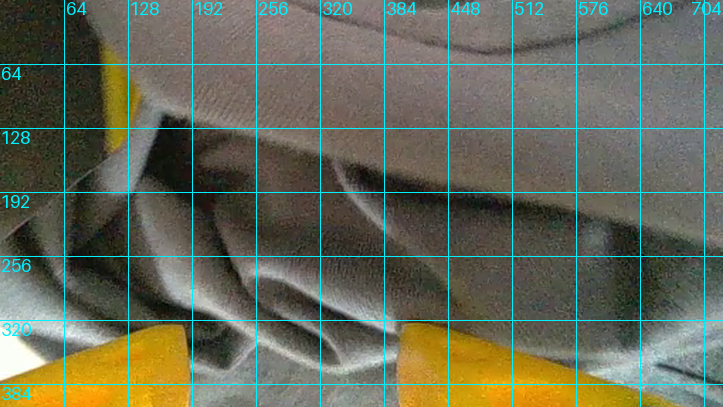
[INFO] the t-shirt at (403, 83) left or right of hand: right
